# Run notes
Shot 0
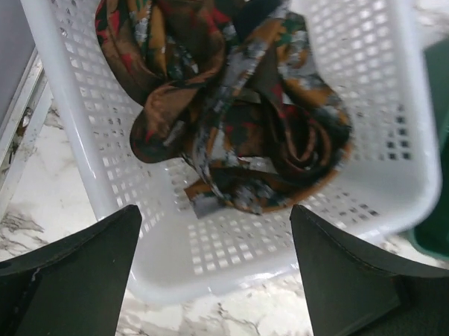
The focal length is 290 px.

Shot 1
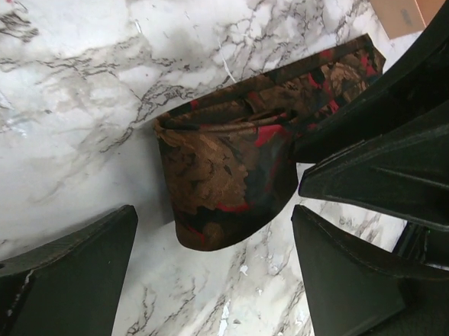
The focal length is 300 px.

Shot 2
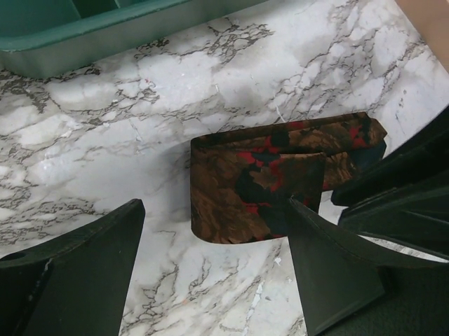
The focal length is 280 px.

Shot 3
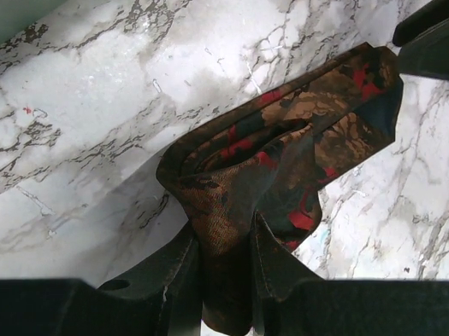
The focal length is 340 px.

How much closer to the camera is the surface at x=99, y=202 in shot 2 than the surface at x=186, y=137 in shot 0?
7.8cm
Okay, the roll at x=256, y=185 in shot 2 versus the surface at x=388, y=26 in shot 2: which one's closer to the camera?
the roll at x=256, y=185 in shot 2
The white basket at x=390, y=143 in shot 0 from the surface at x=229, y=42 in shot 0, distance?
17.3cm
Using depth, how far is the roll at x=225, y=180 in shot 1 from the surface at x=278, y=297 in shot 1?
14.6cm
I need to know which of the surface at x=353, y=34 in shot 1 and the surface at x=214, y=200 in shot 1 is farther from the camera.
the surface at x=353, y=34 in shot 1
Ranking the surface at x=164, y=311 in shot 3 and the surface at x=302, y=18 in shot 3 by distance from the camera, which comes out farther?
the surface at x=302, y=18 in shot 3
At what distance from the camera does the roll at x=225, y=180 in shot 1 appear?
14.2cm
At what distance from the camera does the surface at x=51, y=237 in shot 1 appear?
13.0cm
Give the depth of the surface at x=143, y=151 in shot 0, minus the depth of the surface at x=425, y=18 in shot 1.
-15.3cm
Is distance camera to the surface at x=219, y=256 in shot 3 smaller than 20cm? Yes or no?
yes
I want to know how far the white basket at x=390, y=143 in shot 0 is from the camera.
26.1cm
